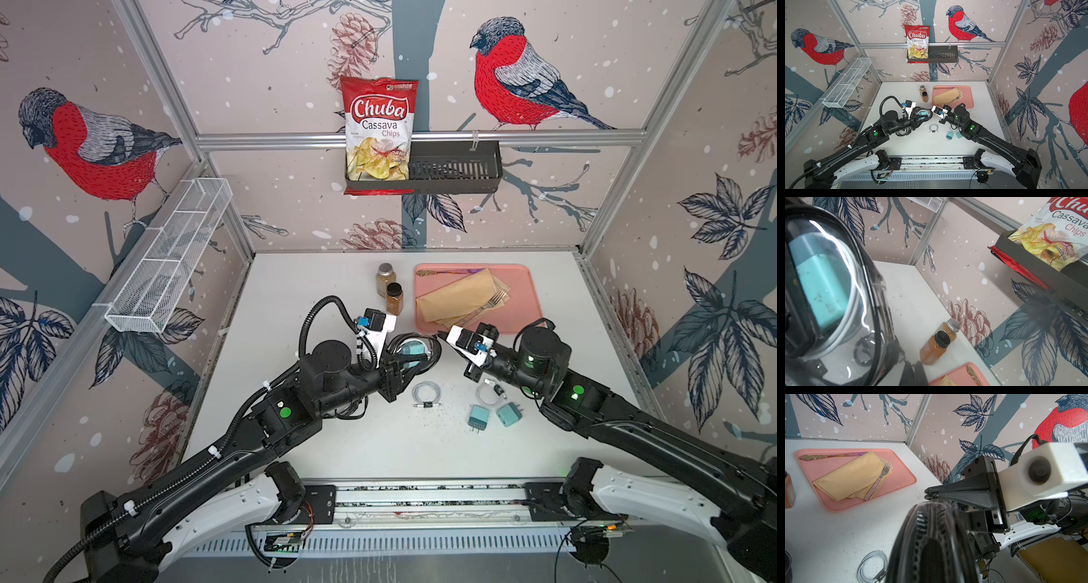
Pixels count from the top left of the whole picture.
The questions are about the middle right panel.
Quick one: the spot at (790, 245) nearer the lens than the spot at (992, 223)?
yes
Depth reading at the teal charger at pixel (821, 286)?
Approximately 65 mm.
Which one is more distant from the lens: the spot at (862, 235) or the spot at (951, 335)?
The spot at (862, 235), I'd say.
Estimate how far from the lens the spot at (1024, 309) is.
Around 580 mm.
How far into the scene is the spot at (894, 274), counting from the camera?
Estimated at 706 mm.
